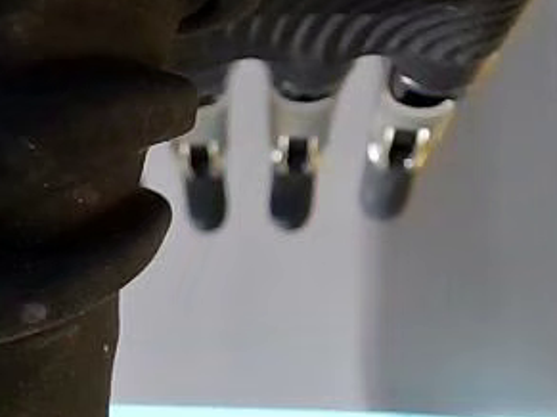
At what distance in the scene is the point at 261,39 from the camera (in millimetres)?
90

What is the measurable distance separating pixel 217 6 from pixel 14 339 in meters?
0.040

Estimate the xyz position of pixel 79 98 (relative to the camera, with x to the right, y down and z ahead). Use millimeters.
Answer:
(-17, -9, 49)

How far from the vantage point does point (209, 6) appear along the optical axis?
63 millimetres

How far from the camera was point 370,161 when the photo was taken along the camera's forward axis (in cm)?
16.8

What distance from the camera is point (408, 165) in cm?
16.8

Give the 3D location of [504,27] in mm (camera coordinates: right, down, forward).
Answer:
(31, -25, 90)

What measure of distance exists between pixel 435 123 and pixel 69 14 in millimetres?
117

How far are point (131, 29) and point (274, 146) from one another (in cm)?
11.3

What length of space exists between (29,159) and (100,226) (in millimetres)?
13

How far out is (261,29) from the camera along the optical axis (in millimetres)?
89

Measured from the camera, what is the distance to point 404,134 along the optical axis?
152 mm

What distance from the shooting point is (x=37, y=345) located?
58 mm

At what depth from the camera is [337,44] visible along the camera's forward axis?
0.295ft

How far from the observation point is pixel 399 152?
0.160 meters

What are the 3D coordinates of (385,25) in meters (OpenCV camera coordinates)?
(0.014, -0.025, 0.087)
